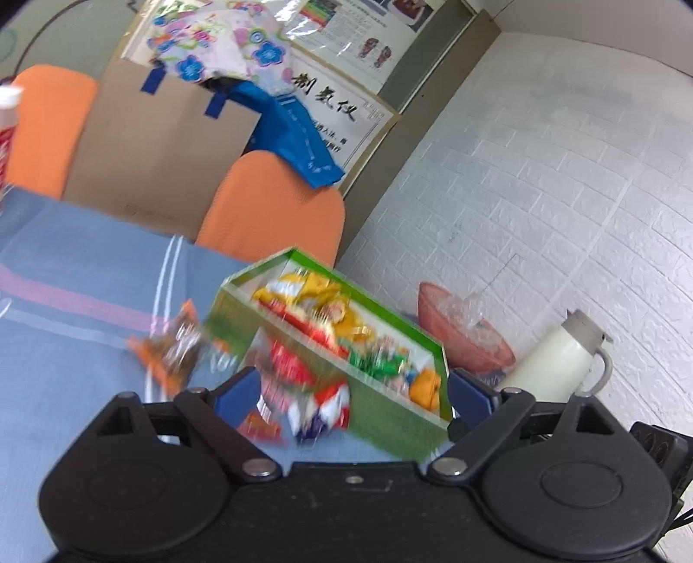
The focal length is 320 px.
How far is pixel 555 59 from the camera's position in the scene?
0.671m

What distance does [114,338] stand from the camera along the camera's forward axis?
0.727ft

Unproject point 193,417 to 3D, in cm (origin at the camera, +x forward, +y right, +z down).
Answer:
(7.4, -4.4, 3.2)

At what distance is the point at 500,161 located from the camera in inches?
31.42

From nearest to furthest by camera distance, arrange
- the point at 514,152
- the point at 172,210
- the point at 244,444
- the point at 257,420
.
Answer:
1. the point at 244,444
2. the point at 257,420
3. the point at 172,210
4. the point at 514,152

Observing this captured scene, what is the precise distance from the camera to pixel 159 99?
0.511m

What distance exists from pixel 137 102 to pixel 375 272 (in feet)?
2.908

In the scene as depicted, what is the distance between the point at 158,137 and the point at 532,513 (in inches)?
31.70

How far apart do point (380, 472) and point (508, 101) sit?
43.26 inches

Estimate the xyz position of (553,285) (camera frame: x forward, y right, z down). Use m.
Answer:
(0.628, 0.440, -0.027)

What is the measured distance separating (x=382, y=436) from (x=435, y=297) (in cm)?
39.6

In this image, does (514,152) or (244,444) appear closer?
(244,444)

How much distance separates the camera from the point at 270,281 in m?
0.442

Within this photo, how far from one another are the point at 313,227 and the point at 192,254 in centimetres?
40.6

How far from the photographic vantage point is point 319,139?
87.6 centimetres

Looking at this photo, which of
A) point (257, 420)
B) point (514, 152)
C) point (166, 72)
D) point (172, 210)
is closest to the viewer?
point (257, 420)

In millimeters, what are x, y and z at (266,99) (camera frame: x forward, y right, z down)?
(627, -211, -459)

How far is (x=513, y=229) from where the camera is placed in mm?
736

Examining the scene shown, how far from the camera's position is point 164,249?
1.224 ft

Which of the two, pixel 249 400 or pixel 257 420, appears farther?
pixel 257 420

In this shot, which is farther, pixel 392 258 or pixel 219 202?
pixel 392 258

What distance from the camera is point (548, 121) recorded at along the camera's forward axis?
687 mm

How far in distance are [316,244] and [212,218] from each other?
10.58 inches
